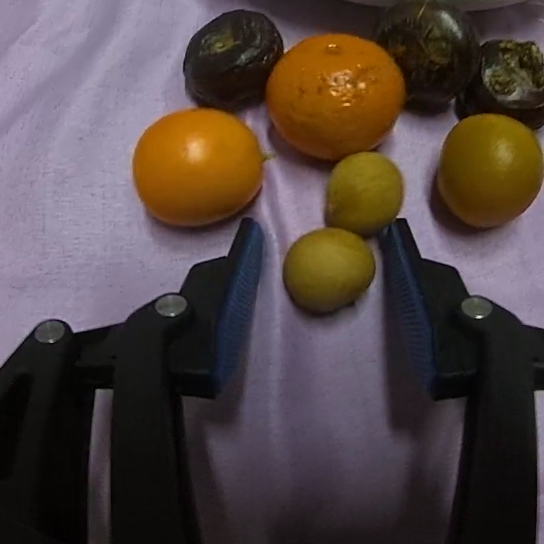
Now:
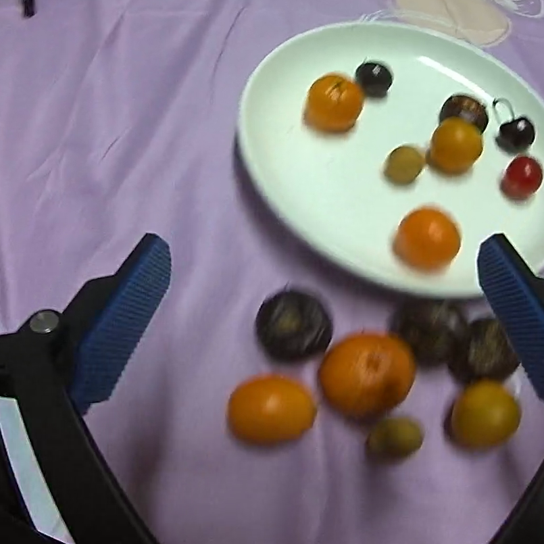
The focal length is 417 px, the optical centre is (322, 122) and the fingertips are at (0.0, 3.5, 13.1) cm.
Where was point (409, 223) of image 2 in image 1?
out of view
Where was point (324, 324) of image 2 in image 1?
[270, 34]
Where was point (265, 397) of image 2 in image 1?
[184, 140]
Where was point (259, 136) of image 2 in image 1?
out of view
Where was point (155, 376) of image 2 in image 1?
[60, 142]
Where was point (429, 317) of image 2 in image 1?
[412, 15]
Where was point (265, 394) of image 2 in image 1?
[185, 135]
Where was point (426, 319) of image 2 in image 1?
[408, 21]
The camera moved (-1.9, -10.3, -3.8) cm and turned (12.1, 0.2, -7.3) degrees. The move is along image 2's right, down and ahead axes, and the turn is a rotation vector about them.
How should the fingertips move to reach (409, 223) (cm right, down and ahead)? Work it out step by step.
Same point in image 1: out of view, so can't triangulate
Depth by eye ≈ 22.8 cm
Right of the camera ≈ 4.9 cm
Down from the camera ≈ 5.7 cm
From the fingertips = (right, down, depth) − fingertips = (4.9, 5.7, 22.8) − (0.0, 3.5, 13.1) = (4.9, 2.2, 9.7) cm
If I closed now, would that point be between the fingertips? no
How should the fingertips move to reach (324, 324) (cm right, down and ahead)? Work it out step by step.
Same point in image 1: (270, 34)
Lens distortion: too large to triangulate
Depth by eye ≈ 18.9 cm
Right of the camera ≈ 0.1 cm
Down from the camera ≈ 10.0 cm
From the fingertips = (right, down, depth) − fingertips = (0.1, 10.0, 18.9) − (0.0, 3.5, 13.1) = (0.1, 6.5, 5.8) cm
If I closed now, would that point be between the fingertips? no
